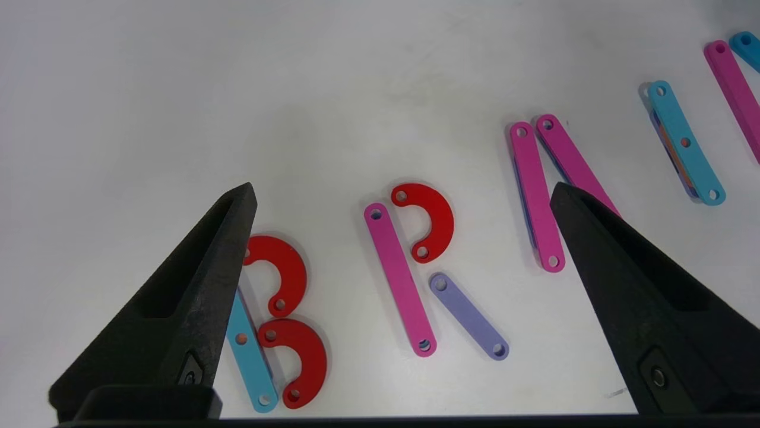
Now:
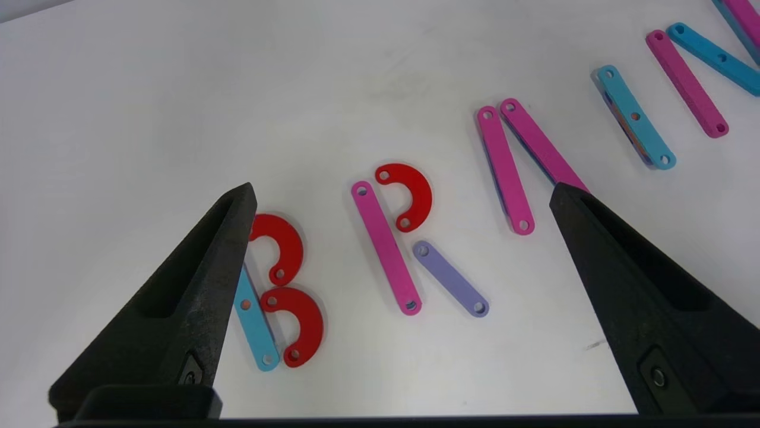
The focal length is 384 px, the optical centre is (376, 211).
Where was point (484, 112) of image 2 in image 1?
[518, 128]
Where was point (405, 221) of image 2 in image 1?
[422, 250]
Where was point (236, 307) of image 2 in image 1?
[230, 339]
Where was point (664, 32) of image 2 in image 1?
[726, 43]
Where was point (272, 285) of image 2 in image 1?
[271, 316]
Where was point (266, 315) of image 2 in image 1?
[264, 350]
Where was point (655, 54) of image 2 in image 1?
[713, 70]
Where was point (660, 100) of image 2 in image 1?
[713, 124]
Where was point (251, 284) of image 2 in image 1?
[247, 314]
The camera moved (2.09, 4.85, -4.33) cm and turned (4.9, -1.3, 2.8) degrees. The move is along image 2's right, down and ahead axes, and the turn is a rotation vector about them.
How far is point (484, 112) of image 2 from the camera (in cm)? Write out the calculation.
In image 1: (518, 128)
Lens distortion: small
Corrected for the turn = (518, 128) rotated by (-4.9, 1.3, -2.8) degrees = (522, 154)
Disparity in y = 154 − 112 = 42 px
Pixels from centre = 154 − 211 = -57 px
Depth = (focal length × move down − pixels from centre × move ahead) / disparity = (384 × 4.85 − (-57) × (-4.33)) / 42 = (1862.4 − 246.81) / 42 = 1615.59 / 42 = 38.5 cm
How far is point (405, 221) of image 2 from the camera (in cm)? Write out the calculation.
In image 1: (422, 250)
Lens distortion: small
Corrected for the turn = (422, 250) rotated by (-4.9, 1.3, -2.8) degrees = (434, 281)
Disparity in y = 281 − 221 = 60 px
Pixels from centre = 281 − 211 = 70 px
Depth = (focal length × move down − pixels from centre × move ahead) / disparity = (384 × 4.85 − 70 × (-4.33)) / 60 = (1862.4 − (-303.1)) / 60 = 2165.5 / 60 = 36.1 cm
